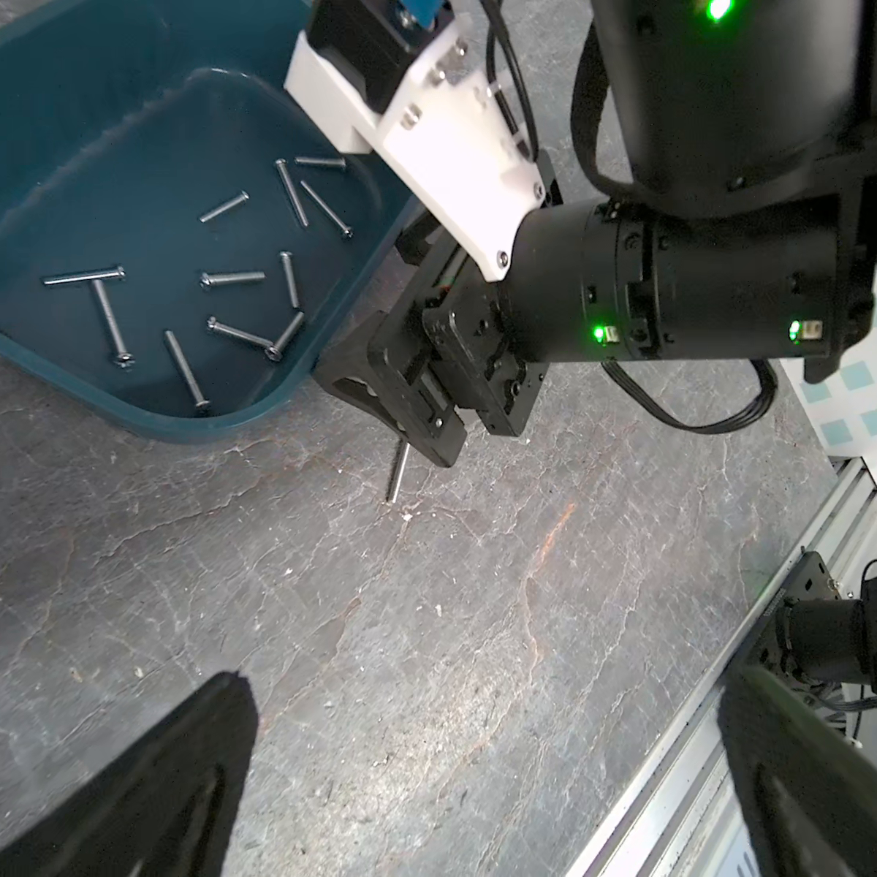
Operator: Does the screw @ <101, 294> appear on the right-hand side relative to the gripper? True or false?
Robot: False.
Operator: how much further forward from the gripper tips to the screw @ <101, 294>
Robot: 0.180 meters.
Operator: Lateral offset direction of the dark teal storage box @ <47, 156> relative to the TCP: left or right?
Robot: Left.
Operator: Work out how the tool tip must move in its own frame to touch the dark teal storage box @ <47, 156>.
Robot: Left 0.209 meters, up 0.090 meters and forward 0.204 meters.
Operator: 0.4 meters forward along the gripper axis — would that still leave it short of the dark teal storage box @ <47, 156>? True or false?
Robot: False.
